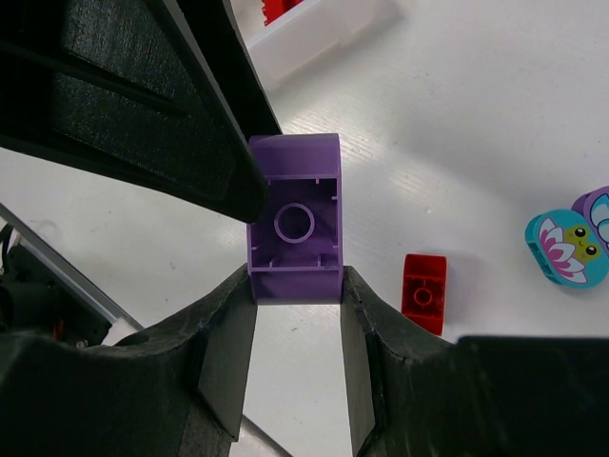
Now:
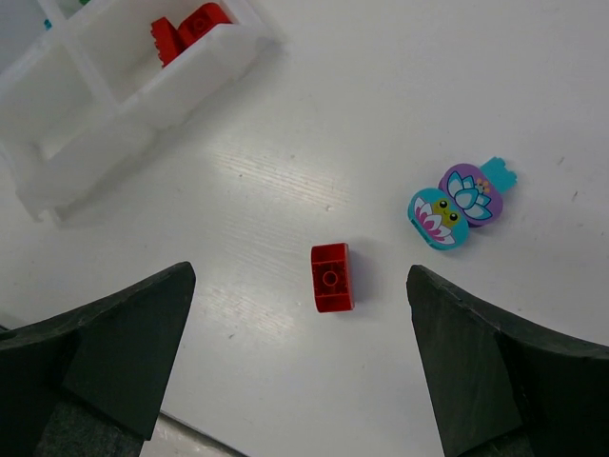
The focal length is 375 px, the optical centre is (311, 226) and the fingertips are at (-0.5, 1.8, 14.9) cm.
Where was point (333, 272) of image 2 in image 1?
[428, 290]
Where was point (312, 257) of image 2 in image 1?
[405, 267]
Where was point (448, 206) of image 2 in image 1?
[587, 236]
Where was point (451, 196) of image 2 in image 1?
[593, 224]
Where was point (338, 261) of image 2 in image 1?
[436, 279]
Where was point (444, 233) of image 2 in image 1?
[574, 268]
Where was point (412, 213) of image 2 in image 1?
[535, 236]
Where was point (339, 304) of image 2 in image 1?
[428, 326]
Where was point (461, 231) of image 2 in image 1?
[599, 270]
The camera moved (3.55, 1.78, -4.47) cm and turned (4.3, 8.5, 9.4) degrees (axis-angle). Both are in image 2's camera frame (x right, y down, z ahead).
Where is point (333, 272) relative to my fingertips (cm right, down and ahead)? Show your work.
Match in image 1: (428, 290)
Lens distortion: small
With the camera's turn undone = (428, 290) rotated by (-4.3, -8.5, -9.4) degrees = (381, 301)
Shift in x = 381 - 333 = 48 px
Pixels from centre = 381 - 311 = 70 px
Depth = (focal length * move right - pixels from centre * move ahead) / shift = (375 * 3.55 - 70 * (-4.47)) / 48 = (1331.25 - (-312.9)) / 48 = 1644.15 / 48 = 34.3 cm
Right of the camera = (x - centre x) * depth / focal length = (333 - 311) * 34.3 / 375 = 2.0 cm
Down from the camera = (y - centre y) * depth / focal length = (272 - 226) * 34.3 / 375 = 4.2 cm
Offset = (right, down, depth) - fingertips = (2.0, 4.2, 34.3) - (-0.5, 1.8, 14.9) = (2.5, 2.4, 19.4) cm
Is that point where the fingertips would close? no
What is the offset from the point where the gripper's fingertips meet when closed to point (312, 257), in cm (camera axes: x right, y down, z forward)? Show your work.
Match in image 1: (405, 267)
Lens distortion: small
With the camera's turn undone = (405, 267) rotated by (-4.3, -8.5, -9.4) degrees = (356, 283)
Shift in x = 356 - 312 = 44 px
Pixels from centre = 356 - 311 = 45 px
Depth = (focal length * move right - pixels from centre * move ahead) / shift = (375 * 3.55 - 45 * (-4.47)) / 44 = (1331.25 - (-201.15)) / 44 = 1532.4 / 44 = 34.8 cm
Right of the camera = (x - centre x) * depth / focal length = (312 - 311) * 34.8 / 375 = 0.1 cm
Down from the camera = (y - centre y) * depth / focal length = (257 - 226) * 34.8 / 375 = 2.9 cm
Offset = (right, down, depth) - fingertips = (0.1, 2.9, 34.8) - (-0.5, 1.8, 14.9) = (0.6, 1.1, 19.9) cm
Is that point where the fingertips would close? no
